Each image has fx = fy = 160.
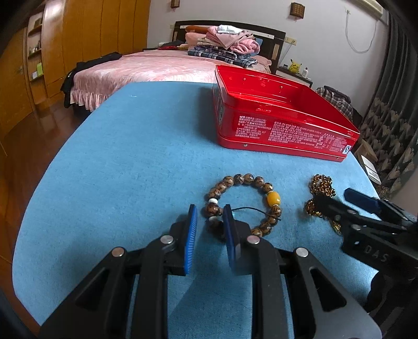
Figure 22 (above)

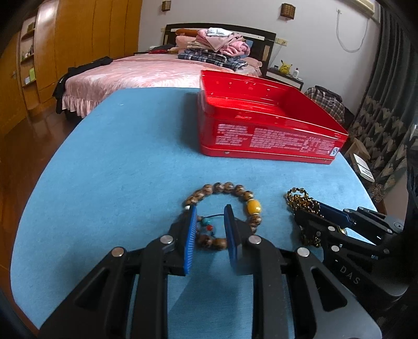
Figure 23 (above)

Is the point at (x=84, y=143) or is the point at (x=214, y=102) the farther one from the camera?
The point at (x=214, y=102) is further away.

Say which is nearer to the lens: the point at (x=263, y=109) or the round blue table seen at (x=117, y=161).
That's the round blue table seen at (x=117, y=161).

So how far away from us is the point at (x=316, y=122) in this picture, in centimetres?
About 26.9 centimetres.

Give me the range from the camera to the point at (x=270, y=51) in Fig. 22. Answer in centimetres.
Around 164.0 centimetres.

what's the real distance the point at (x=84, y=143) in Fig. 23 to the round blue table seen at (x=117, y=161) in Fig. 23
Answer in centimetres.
They're about 9.1 centimetres apart.

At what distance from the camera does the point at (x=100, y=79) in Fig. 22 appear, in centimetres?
About 69.8 centimetres from the camera.

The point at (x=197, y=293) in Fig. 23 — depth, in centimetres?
It's roughly 9.3 centimetres from the lens.

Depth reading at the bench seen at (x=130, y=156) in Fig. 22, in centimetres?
The camera is 17.0 centimetres from the bench seen at (x=130, y=156) in Fig. 22.

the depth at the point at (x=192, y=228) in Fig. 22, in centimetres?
Approximately 9.0 centimetres.

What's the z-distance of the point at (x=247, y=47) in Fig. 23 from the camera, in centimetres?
Close to 109.7 centimetres.

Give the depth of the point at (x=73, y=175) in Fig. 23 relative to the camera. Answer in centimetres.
It's 14.8 centimetres away.

